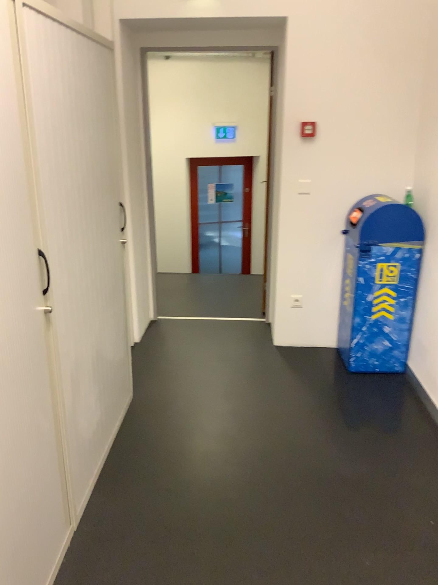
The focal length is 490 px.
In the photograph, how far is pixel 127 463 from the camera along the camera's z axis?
7.53 feet

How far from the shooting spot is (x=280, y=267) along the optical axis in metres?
3.36

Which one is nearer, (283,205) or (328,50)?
(328,50)

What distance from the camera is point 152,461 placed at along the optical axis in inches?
91.2

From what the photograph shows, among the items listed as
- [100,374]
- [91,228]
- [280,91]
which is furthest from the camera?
[280,91]

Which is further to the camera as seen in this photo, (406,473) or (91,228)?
(406,473)

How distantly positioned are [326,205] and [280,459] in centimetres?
166

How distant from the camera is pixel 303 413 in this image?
8.88 ft

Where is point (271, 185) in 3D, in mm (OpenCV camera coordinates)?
(400, -756, 3660)

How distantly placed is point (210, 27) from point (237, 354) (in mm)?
2157

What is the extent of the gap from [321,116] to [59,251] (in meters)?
2.03

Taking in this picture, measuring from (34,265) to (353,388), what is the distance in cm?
216

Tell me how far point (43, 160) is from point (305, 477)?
1.73 meters

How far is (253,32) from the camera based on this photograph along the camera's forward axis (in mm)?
3162

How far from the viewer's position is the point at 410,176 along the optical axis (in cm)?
308

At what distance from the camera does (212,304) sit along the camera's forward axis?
4301 millimetres

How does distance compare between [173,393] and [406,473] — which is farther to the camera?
[173,393]

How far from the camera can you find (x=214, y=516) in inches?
78.7

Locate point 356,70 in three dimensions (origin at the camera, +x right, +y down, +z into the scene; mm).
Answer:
(831, -1296, 2943)

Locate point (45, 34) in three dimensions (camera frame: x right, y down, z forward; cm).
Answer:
(-54, -79, 153)

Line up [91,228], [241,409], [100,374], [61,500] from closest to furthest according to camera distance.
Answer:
1. [61,500]
2. [91,228]
3. [100,374]
4. [241,409]

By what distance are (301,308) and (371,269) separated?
0.66m

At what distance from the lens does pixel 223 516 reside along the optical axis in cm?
200
